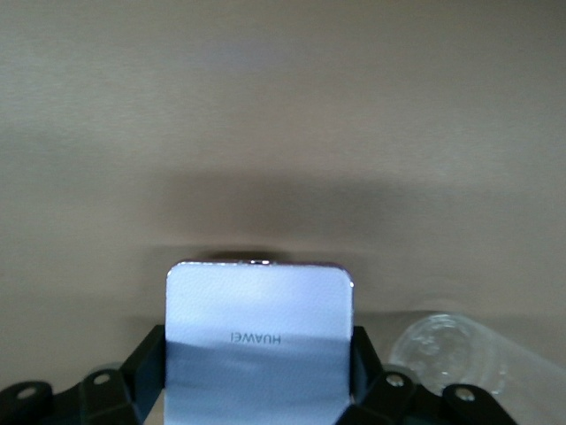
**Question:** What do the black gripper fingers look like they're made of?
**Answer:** Black plastic, with metal screws

**Question:** Which lies at a shorter distance from the camera: pixel (483, 65) or pixel (225, 364)?
**Answer:** pixel (225, 364)

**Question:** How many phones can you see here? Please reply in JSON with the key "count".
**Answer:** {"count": 1}

**Question:** 20 cm — is the phone at (257, 342) closer than that to the camera? True or false?
**Answer:** true

**Question:** In this image, is pixel (426, 269) over 8 cm away from the camera? True or false?
**Answer:** true

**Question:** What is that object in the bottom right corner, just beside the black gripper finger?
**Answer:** It's a clear, see-through cup lying on its side.

